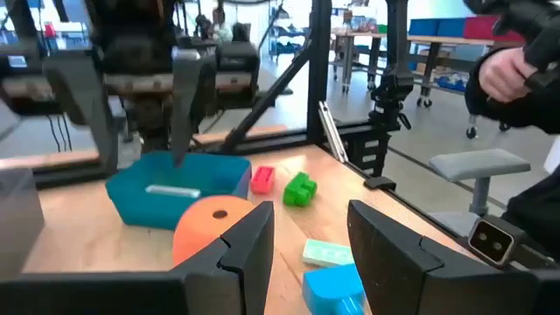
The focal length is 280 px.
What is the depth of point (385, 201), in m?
0.479
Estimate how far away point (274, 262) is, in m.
0.352
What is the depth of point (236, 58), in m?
0.221
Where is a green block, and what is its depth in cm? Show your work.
Pixel: (300, 191)
Edges: (287, 184), (311, 197)
Apparent size = √((311 - 287)² + (197 - 184)²) = 27 px
Physical size ≈ 4.4 cm
Distance from the camera = focal length · physical size / apparent size = 280 · 4.4 / 27 = 45.6 cm
